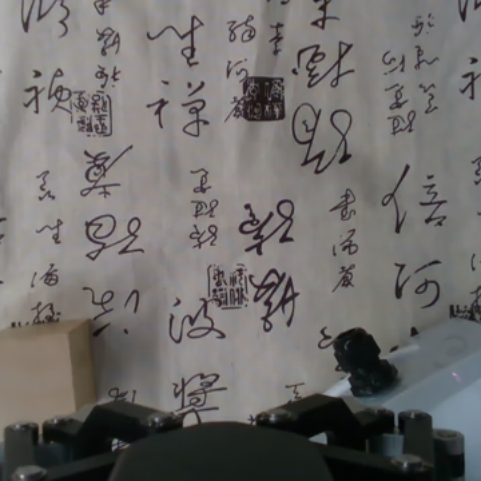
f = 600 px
[INFO] the dark knob physical width: 0.9 in
[INFO] the dark knob distance from viewpoint: 13.5 in
[INFO] the dark knob located at column 373, row 373 distance from the cube located at column 34, row 372: 7.8 in
[INFO] the dark knob len: 1.5 in
